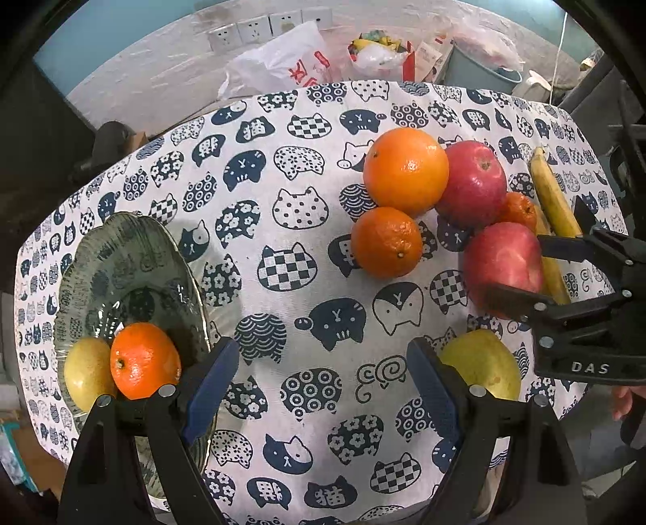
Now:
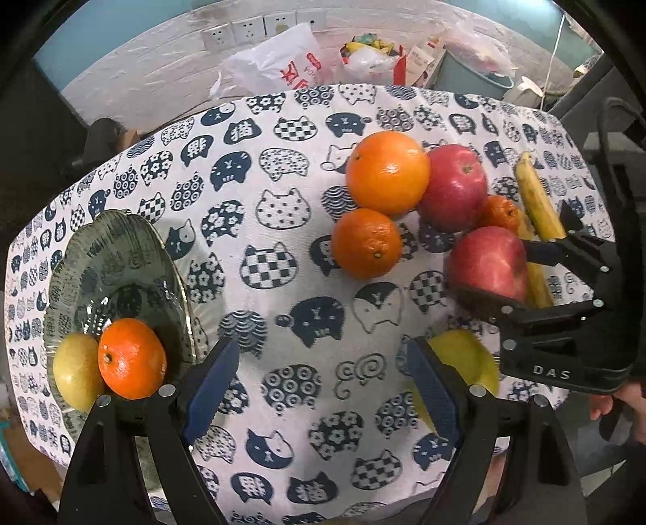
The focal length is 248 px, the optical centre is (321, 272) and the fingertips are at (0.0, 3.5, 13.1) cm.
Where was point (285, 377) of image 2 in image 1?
[305, 382]
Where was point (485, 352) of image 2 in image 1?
[505, 352]
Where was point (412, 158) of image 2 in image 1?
[431, 155]
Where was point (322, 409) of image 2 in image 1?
[342, 413]
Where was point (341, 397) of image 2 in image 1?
[362, 400]
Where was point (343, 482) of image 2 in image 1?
[362, 486]
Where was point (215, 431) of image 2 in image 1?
[231, 436]
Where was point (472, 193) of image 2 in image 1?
[491, 190]
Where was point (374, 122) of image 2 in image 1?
[389, 119]
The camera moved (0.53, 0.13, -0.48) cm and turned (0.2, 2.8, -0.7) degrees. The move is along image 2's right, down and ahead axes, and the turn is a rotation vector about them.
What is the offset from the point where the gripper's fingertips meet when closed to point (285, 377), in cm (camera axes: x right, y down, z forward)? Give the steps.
In image 1: (305, 382)
Lens distortion: small
Corrected for the turn = (305, 382) rotated by (-0.2, -2.8, 0.7) degrees = (291, 383)
Disparity in x = 291 - 285 = 6 px, too small to triangulate
Depth by eye ≈ 15.6 cm
Right of the camera ≈ -2.4 cm
Down from the camera ≈ 7.1 cm
Offset = (right, down, depth) - fingertips = (-2.4, 7.1, 15.6) - (0.0, 3.5, 13.1) = (-2.4, 3.6, 2.5) cm
Between the fingers? no
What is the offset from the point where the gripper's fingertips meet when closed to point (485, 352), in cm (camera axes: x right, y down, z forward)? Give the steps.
In image 1: (505, 352)
Lens distortion: too large to triangulate
Depth by eye ≈ 13.4 cm
Right of the camera ≈ 11.0 cm
Down from the camera ≈ 5.4 cm
Offset = (right, down, depth) - fingertips = (11.0, 5.4, 13.4) - (0.0, 3.5, 13.1) = (11.0, 1.9, 0.3) cm
Between the fingers? no
